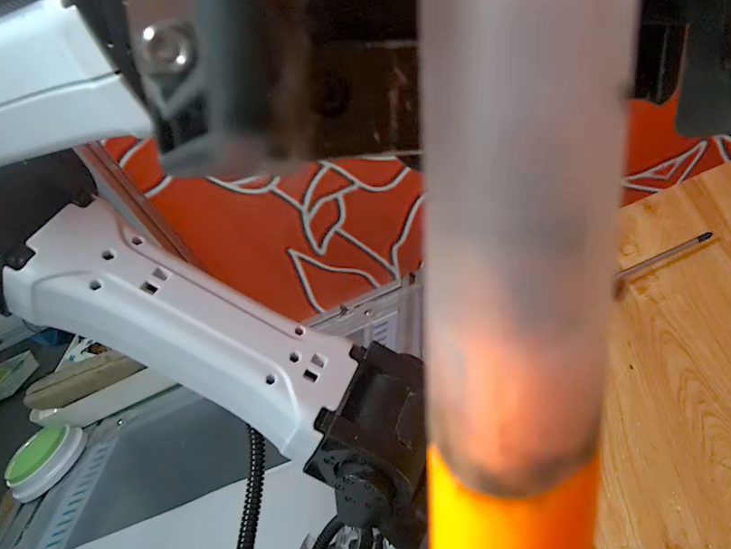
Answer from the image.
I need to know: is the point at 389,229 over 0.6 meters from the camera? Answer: Yes
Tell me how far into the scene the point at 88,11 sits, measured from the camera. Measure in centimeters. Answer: 25.6
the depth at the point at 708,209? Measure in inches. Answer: 21.3
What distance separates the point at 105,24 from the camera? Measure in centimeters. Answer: 25.7
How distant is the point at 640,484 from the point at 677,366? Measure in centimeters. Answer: 9.6
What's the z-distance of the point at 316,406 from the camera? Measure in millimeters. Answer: 389
